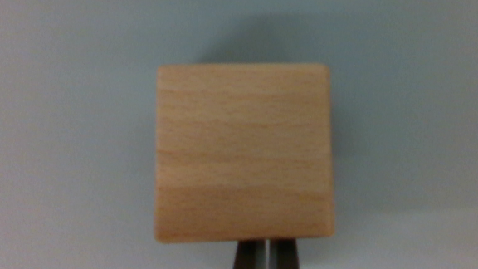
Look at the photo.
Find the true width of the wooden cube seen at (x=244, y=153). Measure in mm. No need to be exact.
39

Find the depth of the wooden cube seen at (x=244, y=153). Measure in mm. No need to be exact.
114

